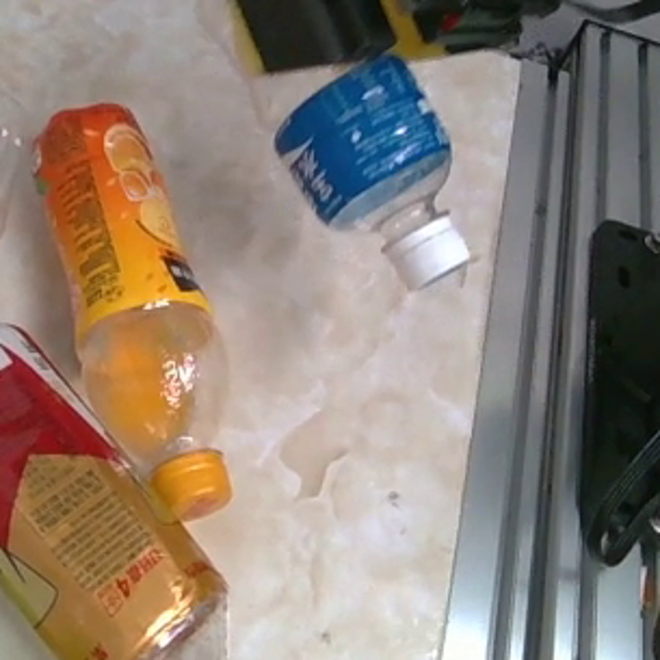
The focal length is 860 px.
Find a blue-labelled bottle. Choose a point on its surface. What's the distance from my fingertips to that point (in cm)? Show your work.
Where the fingertips would meet: pixel (235, 590), depth ≈ 9.4 cm
Blue-labelled bottle: pixel (362, 152), depth ≈ 32.6 cm
Forward = object depth − fingertip depth = 32.6 − 9.4 = 23.2 cm
Right of the fingertips ≈ 5.1 cm
Down from the fingertips ≈ -8.3 cm
Straight-line distance = √(forward² + right² + down²) = √(23.2² + 5.1² + (-8.3)²) = 25.2 cm
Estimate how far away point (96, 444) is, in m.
0.316
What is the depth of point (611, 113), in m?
0.589
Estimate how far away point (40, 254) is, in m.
0.437
